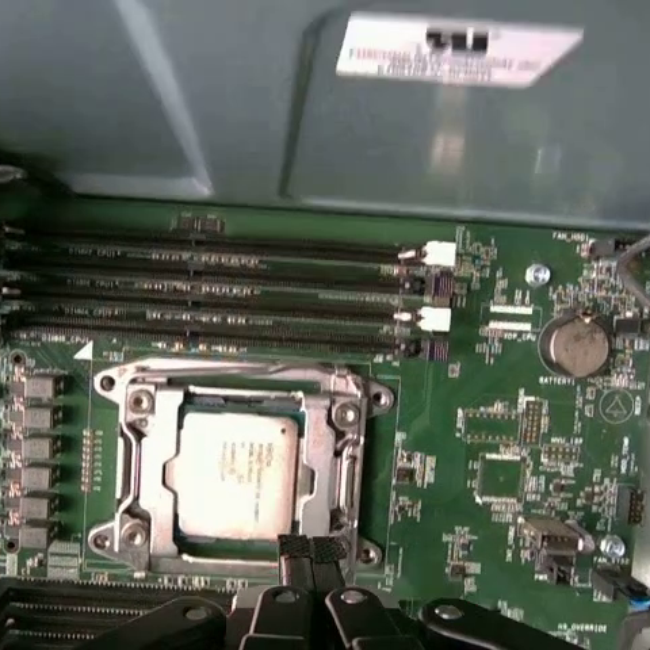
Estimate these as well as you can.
From the camera, how far is the cpu cover seen at (348, 447), in centimetres? Number only.
18
How far is the thin locking lever seen at (229, 367) from me, looking through this camera, in centimetres? Number only.
18
Does a 5.3 cm opening suffice to grasp the coin battery seen at (578, 344) across its width?
yes
What's the z-distance of the coin battery seen at (578, 344) from the camera, in centimetres? Number only.
18
